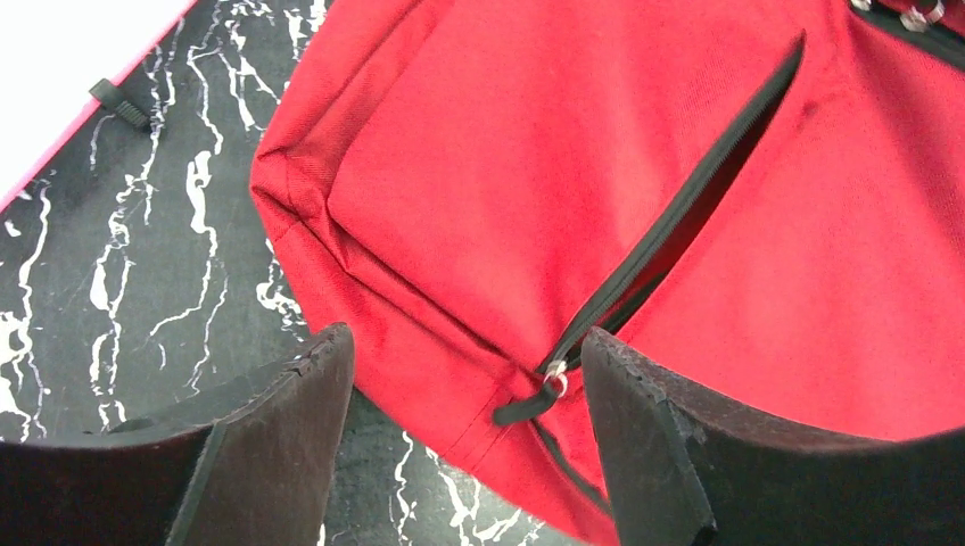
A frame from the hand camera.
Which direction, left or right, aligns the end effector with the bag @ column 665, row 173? Hmm, right.
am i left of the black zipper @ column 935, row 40 yes
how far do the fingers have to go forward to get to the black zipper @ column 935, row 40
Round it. 19 centimeters along the approach axis.
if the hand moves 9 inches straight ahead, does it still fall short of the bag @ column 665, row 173 no
